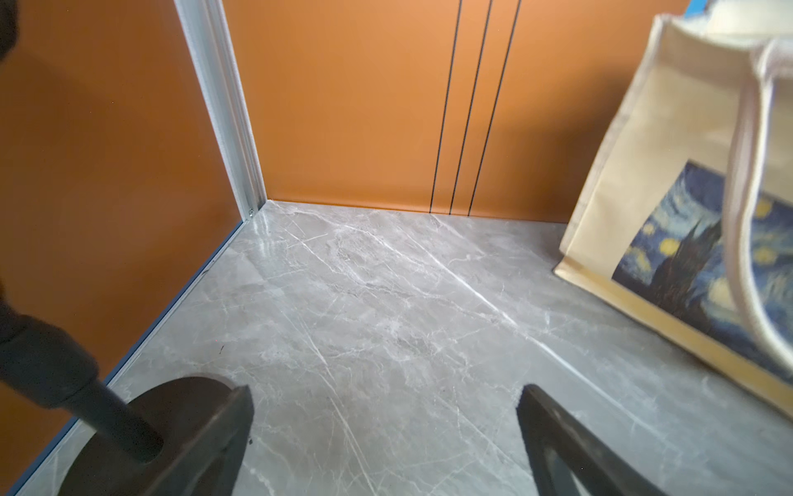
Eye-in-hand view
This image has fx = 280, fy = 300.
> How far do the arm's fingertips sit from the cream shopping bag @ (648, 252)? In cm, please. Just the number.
31.9
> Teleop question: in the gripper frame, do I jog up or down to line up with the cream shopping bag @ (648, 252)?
down
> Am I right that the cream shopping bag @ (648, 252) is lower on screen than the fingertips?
no
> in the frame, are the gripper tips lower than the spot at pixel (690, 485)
no
